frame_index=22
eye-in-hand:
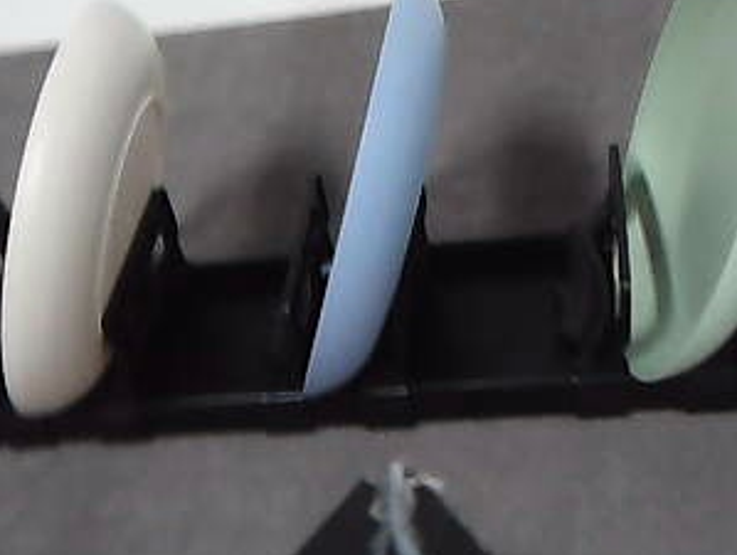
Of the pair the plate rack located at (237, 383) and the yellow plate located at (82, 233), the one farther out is the plate rack.
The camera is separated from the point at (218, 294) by 24 inches.
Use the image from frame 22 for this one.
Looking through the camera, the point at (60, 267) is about 18 inches away.
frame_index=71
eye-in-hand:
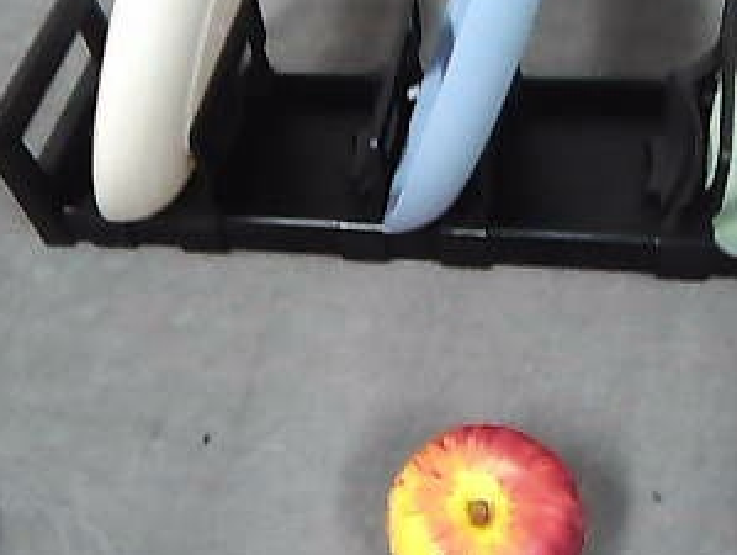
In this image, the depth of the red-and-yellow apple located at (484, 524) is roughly 15 inches.
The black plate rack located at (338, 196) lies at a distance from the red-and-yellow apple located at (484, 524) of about 9 inches.
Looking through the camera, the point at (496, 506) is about 15 inches away.
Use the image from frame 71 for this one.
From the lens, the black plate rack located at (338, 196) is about 22 inches away.
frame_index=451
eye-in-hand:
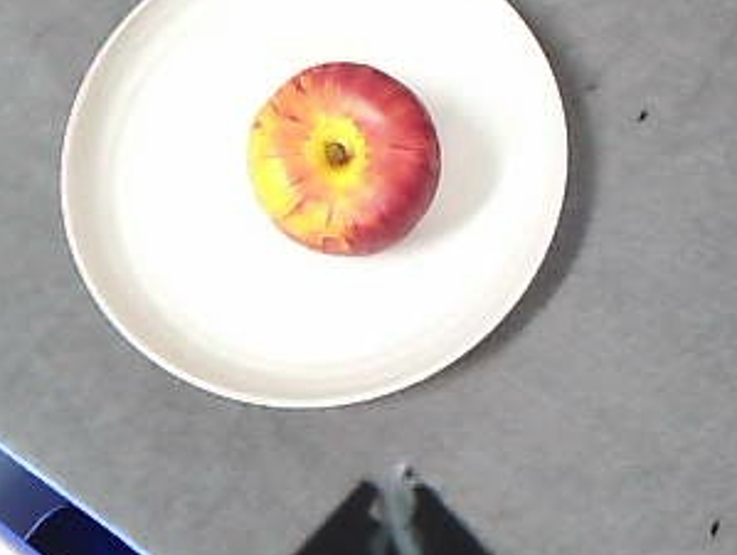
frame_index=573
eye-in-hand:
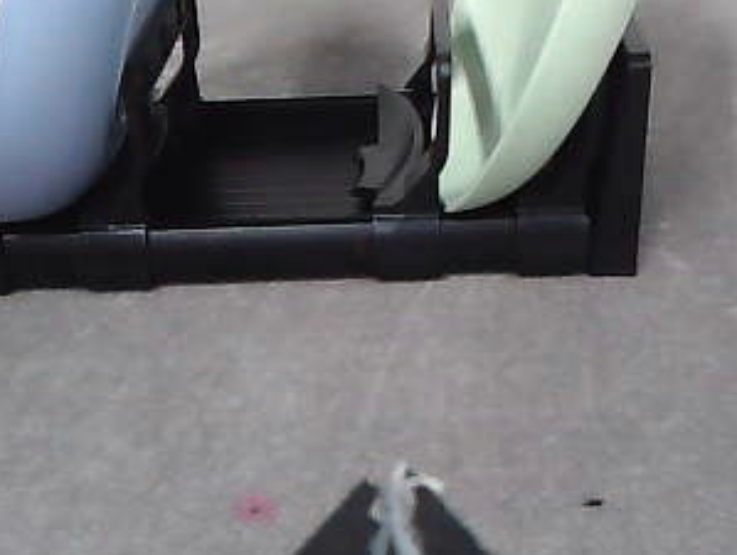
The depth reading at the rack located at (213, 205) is 17 inches.
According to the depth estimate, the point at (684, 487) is 11 inches from the camera.
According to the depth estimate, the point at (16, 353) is 14 inches from the camera.
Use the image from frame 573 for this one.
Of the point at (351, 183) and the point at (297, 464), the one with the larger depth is the point at (351, 183).
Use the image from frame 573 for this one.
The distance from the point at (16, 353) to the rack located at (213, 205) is 4 inches.
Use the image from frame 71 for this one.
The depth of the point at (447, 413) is 19 inches.
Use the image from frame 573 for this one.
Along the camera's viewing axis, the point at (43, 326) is 15 inches out.
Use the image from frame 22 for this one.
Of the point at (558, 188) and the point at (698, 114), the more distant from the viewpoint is the point at (558, 188).
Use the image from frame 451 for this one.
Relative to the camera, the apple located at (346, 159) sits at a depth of 16 inches.
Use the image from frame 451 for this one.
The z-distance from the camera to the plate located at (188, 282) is 17 inches.
